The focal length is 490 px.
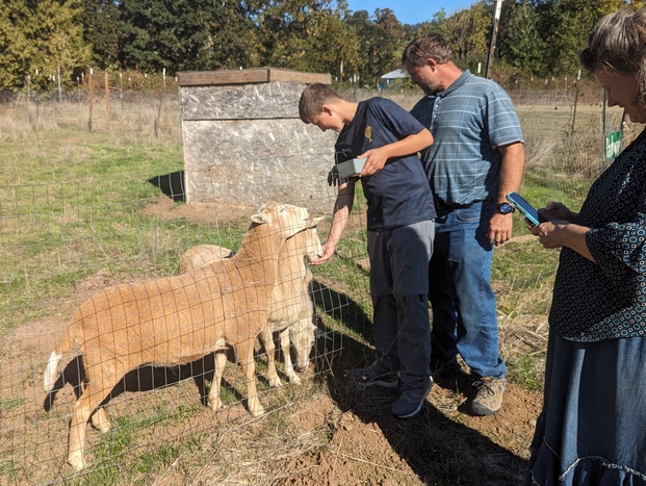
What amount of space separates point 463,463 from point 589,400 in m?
1.27

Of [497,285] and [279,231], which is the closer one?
[279,231]

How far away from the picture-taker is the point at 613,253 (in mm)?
1845

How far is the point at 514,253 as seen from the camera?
716 cm

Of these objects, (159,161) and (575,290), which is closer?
(575,290)

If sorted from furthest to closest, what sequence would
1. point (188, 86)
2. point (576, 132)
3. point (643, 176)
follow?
point (576, 132)
point (188, 86)
point (643, 176)

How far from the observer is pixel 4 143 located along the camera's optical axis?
15.6 metres

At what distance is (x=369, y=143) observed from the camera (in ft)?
10.3

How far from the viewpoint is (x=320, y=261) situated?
375 centimetres

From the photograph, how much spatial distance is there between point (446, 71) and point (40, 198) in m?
8.75

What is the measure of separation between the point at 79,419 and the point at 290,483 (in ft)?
4.56

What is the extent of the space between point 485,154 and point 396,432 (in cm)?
200

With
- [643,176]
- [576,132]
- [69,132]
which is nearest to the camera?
[643,176]

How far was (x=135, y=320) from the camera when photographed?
10.4ft

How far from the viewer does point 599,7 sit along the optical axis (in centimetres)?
3162

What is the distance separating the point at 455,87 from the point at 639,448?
2.34 m

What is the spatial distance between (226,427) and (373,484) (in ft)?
3.68

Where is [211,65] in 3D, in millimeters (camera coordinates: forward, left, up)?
(41185, 9702, 15484)

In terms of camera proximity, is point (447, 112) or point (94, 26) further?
point (94, 26)

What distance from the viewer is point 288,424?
141 inches

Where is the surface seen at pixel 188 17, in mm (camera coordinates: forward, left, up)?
(41158, 11771, 19781)

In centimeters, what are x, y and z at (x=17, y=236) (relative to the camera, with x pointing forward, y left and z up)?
(724, 468, 10)

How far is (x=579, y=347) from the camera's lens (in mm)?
2134
